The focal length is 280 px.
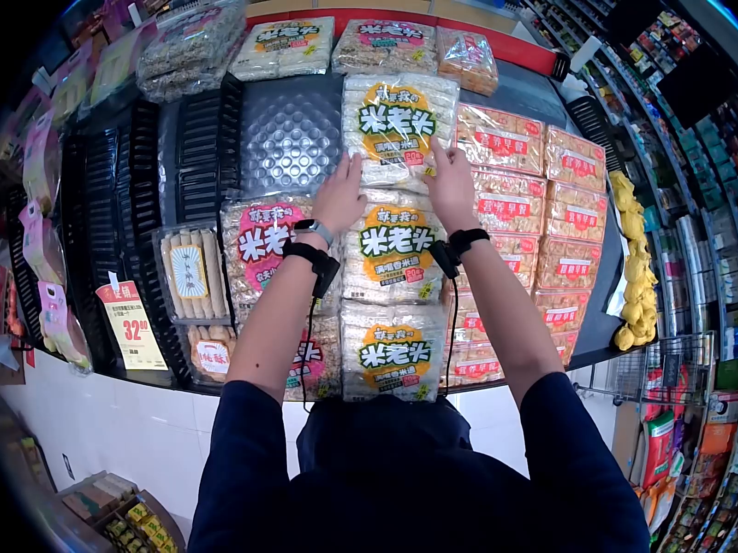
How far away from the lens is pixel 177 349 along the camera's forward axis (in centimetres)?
60.6

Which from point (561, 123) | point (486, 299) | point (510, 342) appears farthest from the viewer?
point (561, 123)

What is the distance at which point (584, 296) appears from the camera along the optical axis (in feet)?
2.088

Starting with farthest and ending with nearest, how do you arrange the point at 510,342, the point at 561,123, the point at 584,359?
the point at 584,359 > the point at 561,123 > the point at 510,342

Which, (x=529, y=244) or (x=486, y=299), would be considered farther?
(x=529, y=244)

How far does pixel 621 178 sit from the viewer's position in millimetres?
690

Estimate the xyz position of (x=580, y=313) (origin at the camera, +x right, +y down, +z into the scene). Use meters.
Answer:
(0.613, 0.103, 0.654)

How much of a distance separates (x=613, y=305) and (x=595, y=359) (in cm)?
28.1

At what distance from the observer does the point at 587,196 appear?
0.541m

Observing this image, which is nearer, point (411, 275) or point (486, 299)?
point (486, 299)

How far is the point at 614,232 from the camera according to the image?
66.2 cm

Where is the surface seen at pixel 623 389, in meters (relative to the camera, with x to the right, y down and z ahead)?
(1.378, 0.611, 0.983)

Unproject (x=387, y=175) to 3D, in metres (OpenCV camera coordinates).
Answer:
(0.033, -0.193, 0.518)

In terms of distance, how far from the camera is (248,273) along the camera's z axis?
0.501 m

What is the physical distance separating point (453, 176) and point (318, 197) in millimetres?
235

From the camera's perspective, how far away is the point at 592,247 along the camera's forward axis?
0.592 meters

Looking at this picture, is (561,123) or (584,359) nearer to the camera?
(561,123)

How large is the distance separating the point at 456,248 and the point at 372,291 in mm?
217

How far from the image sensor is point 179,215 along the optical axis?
1.841 ft

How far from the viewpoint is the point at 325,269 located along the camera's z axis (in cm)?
43.1

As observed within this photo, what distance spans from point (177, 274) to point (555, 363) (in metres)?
0.731

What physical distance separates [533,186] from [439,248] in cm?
29.4

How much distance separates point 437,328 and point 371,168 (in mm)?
352
